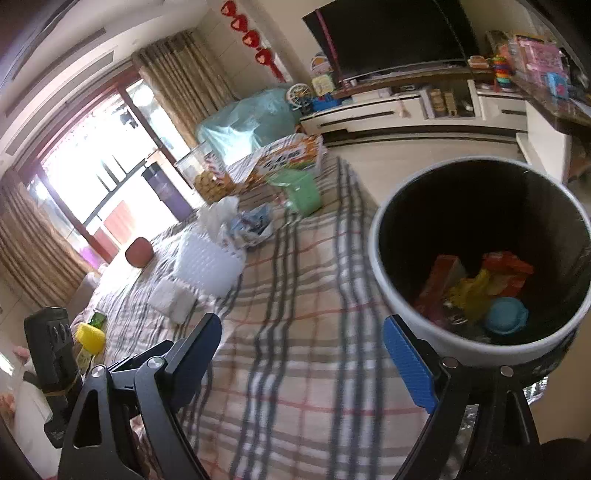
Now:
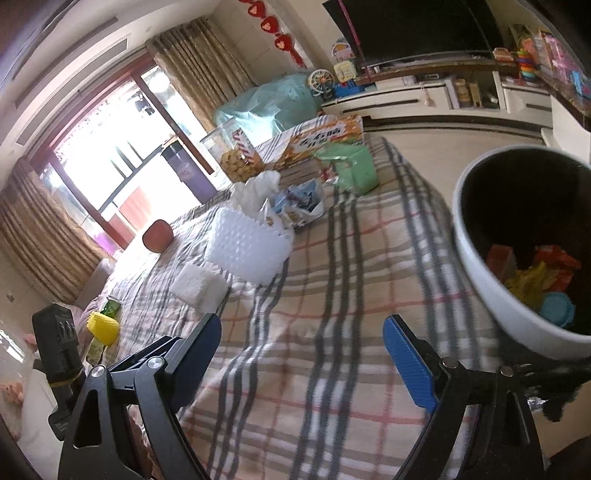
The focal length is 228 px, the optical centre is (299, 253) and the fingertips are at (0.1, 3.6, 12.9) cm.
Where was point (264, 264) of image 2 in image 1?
[220, 279]
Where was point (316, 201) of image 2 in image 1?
[266, 224]
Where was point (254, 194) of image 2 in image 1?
[216, 218]
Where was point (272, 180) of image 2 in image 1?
[232, 205]
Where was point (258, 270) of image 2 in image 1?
[215, 284]
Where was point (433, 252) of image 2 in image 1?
[350, 267]
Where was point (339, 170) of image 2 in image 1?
[288, 194]
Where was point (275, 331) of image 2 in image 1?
[226, 334]
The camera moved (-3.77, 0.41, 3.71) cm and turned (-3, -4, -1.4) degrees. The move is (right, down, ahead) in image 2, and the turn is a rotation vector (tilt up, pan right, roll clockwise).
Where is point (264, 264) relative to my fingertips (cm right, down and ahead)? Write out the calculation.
Match in image 1: (220, 279)
Lens distortion: too large to triangulate
Estimated depth ≈ 21.1 cm
Right of the camera = (x - centre x) × depth / focal length = (264 - 299) × 21.1 / 228 = -3.2 cm
Down from the camera = (y - centre y) × depth / focal length = (264 - 253) × 21.1 / 228 = 1.0 cm
Offset = (right, down, depth) - fingertips = (-3.2, 1.0, 21.1) - (0.1, 3.6, 12.9) = (-3.3, -2.6, 8.2) cm
If I closed now, would that point be between the fingertips? no
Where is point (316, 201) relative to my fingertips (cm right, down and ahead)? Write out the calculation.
Match in image 1: (266, 224)
Lens distortion: small
Without the rotation = (266, 224) rotated by (3, 4, 1.4) degrees = (283, 211)
Shift in x = 283 - 316 = -33 px
Pixels from centre = 283 - 299 = -16 px
Depth = (focal length × move right - pixels from centre × move ahead) / shift = (228 × (-3.77) - (-16) × 3.71) / (-33) = (-859.56 - (-59.36)) / (-33) = -800.2 / (-33) = 24.2 cm
Right of the camera = (x - centre x) × depth / focal length = (316 - 299) × 24.2 / 228 = 1.8 cm
Down from the camera = (y - centre y) × depth / focal length = (201 - 253) × 24.2 / 228 = -5.5 cm
Offset = (right, down, depth) - fingertips = (1.8, -5.5, 24.2) - (0.1, 3.6, 12.9) = (1.7, -9.1, 11.3) cm
If I closed now, would that point be between the fingertips? no
